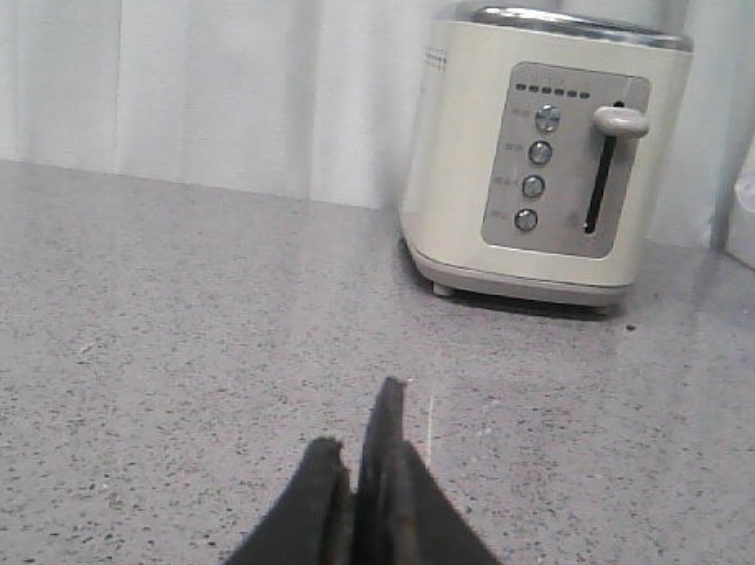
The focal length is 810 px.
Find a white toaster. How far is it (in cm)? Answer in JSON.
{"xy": [544, 121], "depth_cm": 47.5}
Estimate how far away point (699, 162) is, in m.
0.74
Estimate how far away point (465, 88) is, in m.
0.48
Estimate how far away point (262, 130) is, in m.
0.74
